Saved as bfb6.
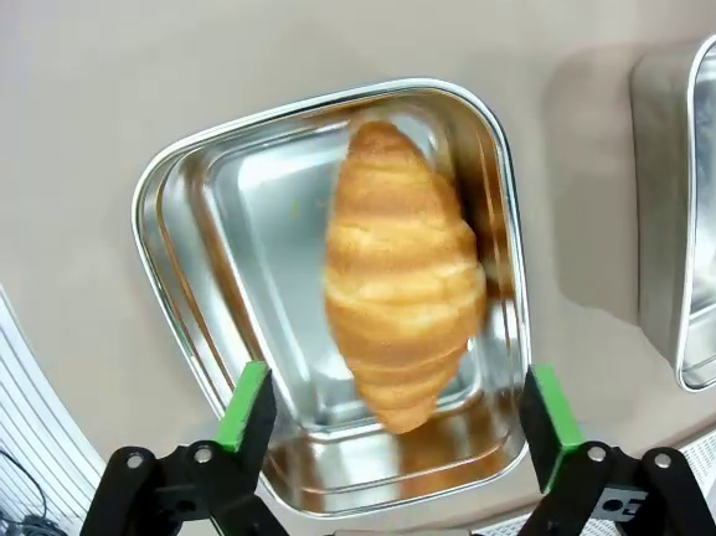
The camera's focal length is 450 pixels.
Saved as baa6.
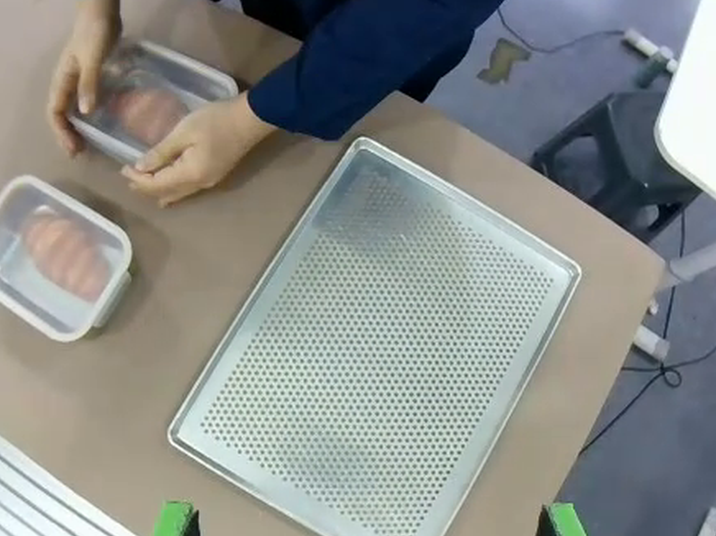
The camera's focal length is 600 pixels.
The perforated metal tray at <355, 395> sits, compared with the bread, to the right in the photo.
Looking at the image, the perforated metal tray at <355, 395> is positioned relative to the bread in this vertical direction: down.
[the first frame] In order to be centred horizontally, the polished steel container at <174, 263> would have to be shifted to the right.
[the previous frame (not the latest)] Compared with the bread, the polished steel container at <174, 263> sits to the left in the photo.
